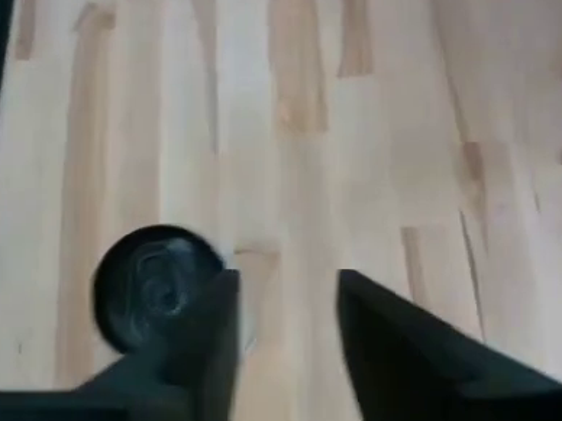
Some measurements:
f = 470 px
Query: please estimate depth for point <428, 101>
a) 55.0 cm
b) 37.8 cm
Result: b
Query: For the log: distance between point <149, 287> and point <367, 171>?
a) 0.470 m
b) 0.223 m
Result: b
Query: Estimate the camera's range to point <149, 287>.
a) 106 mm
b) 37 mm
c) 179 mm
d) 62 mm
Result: c
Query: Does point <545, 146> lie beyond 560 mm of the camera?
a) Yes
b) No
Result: b
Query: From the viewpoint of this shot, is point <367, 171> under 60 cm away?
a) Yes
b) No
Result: a
